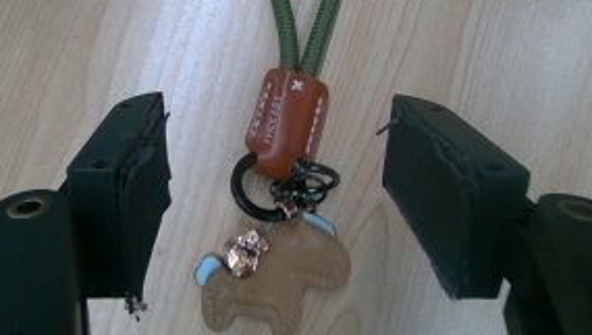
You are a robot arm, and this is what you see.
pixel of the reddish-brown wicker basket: Not in this picture.
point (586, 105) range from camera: 18.6 cm.
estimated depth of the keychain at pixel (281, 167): 16.8 cm.
